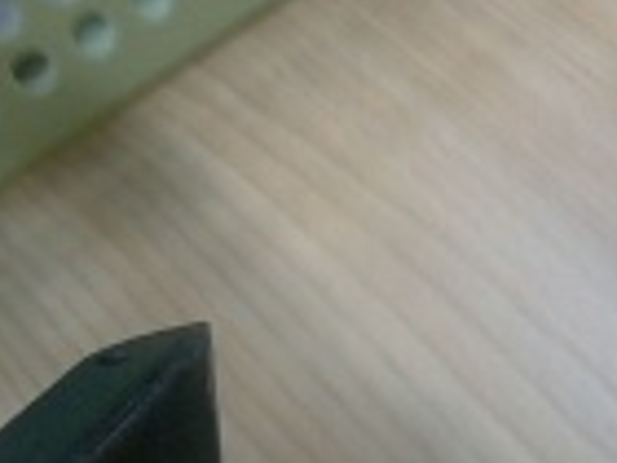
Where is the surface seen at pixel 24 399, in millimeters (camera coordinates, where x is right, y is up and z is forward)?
(-55, -34, 200)

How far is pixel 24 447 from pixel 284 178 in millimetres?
146

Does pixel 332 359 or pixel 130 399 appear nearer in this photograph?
pixel 130 399

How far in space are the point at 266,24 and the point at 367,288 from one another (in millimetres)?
83

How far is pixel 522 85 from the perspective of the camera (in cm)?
21.5

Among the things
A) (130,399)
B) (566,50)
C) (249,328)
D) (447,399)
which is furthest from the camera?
(566,50)

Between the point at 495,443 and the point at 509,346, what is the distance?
20 mm

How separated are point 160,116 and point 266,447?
0.091 meters

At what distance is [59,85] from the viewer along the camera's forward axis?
22.7cm

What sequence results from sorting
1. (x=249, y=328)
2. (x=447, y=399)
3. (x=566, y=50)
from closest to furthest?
(x=447, y=399) < (x=249, y=328) < (x=566, y=50)

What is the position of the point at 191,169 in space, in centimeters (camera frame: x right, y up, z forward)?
(-2.5, 1.3, 22.5)

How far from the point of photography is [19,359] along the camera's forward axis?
0.676ft

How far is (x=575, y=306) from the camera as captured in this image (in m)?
0.180

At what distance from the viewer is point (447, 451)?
170 mm

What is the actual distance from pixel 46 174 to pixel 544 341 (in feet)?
0.399

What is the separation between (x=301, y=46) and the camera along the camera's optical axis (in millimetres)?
239

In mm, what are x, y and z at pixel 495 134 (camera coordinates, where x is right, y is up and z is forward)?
(41, 21, 209)

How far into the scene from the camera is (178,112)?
23.6cm

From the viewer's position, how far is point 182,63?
244 mm

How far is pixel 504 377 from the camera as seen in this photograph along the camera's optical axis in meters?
0.175

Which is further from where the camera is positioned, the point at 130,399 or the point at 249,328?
the point at 249,328

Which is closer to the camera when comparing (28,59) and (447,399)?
(447,399)

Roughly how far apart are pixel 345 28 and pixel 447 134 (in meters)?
0.043
